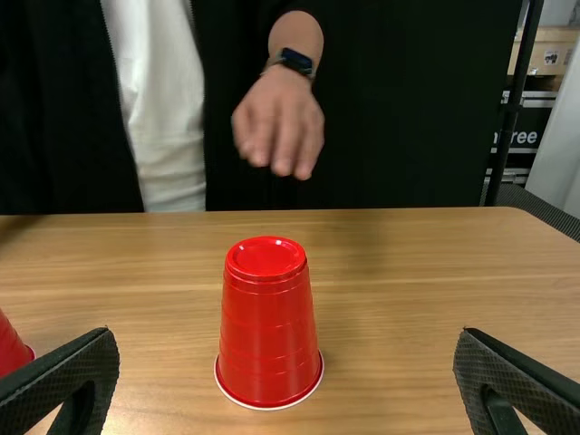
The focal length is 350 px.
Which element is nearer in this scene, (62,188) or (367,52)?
(62,188)

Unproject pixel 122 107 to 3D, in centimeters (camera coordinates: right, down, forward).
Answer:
(-28.3, -19.6, 61.2)

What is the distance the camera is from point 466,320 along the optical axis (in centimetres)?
37.4

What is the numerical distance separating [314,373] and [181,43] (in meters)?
0.553

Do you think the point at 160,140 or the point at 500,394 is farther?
the point at 160,140

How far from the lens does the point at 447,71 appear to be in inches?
30.19

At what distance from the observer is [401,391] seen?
11.52 inches

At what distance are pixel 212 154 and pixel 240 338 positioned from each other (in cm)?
47.7

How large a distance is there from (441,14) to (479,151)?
331 millimetres

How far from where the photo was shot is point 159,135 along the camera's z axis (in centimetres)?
63.5

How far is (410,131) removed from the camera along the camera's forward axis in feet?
2.654

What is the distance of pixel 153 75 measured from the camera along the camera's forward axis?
1.951 feet

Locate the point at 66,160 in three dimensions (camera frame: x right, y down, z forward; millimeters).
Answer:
(-404, -108, 647)

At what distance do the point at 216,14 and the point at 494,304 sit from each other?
0.592 m

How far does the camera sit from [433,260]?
1.594 feet

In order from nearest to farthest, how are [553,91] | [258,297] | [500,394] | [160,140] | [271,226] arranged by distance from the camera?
[500,394]
[258,297]
[271,226]
[160,140]
[553,91]

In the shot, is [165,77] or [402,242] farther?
[165,77]

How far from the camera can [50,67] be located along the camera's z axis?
1.911ft

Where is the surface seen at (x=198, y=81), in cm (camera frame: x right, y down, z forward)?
(-15.1, -24.2, 61.3)

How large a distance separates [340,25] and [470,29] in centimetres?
28.6

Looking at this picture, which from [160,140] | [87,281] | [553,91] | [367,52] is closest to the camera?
[87,281]

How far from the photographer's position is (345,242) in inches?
21.17

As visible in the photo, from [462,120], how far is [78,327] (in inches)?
33.48
